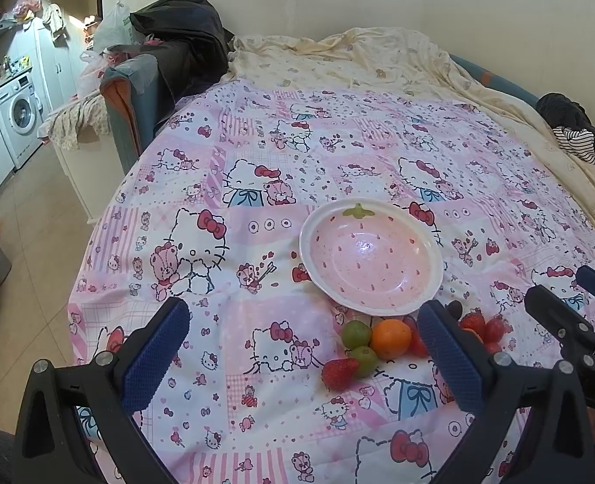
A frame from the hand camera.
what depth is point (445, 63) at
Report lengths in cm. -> Point (445, 63) sits about 104.4 cm away.
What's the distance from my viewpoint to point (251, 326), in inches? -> It's 10.4 in away.
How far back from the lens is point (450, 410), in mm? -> Approximately 203 mm.
